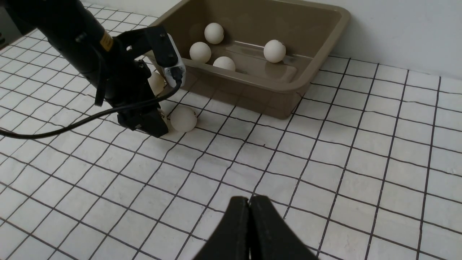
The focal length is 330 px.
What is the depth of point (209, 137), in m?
0.51
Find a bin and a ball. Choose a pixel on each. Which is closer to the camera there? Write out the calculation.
Bin: at (265, 87), depth ~ 44.0 cm
Ball: at (275, 48), depth ~ 59.2 cm
Compare the depths: 44.0 < 59.2
Answer: bin
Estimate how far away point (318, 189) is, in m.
0.42
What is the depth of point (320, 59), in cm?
45.8
